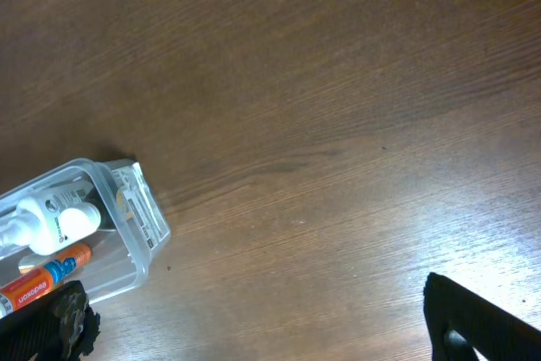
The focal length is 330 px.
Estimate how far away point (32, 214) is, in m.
0.306
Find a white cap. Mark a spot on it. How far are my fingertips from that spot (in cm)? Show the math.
Where the fingertips would meet: at (241, 298), depth: about 9.5 cm
White cap: at (79, 219), depth: about 28.5 cm
Forward = object depth - fingertip depth = 28.5 - 9.5 = 19.0 cm
Right of the fingertips: about -14.3 cm
Down from the fingertips: about 0.0 cm
Straight-line distance = sqrt(forward^2 + right^2 + down^2) = sqrt(19.0^2 + (-14.3)^2 + 0.0^2) = 23.8 cm
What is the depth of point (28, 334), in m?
0.069
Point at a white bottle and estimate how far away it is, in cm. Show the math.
Location: (30, 230)
Opposite edges: (26, 197), (48, 254)
Apparent size = sqrt((48 - 26)^2 + (254 - 197)^2) = 61 px
Physical size: about 5.9 cm
Depth = focal length * physical size / apparent size = 330 * 5.9 / 61 = 31.9 cm
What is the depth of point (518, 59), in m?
0.306
